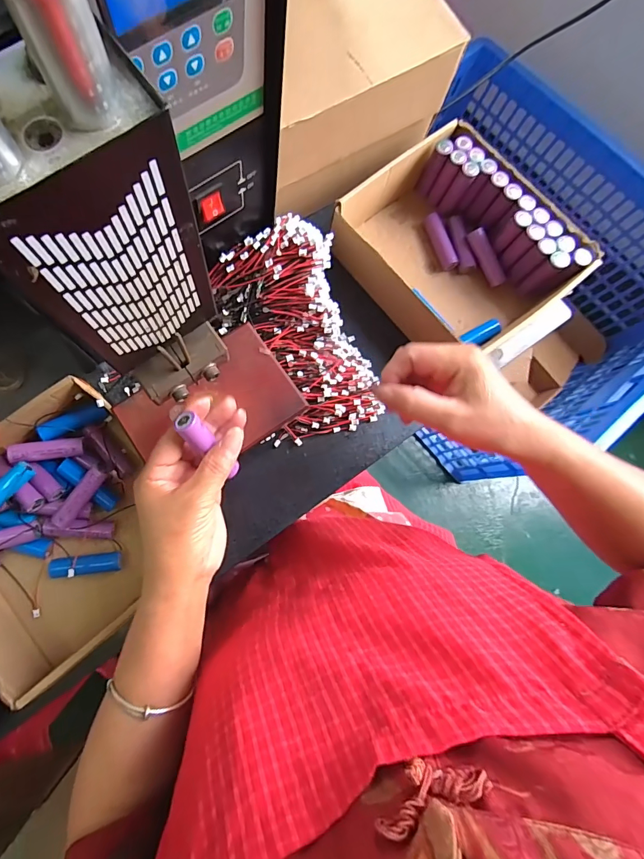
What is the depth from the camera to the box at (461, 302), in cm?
45.1
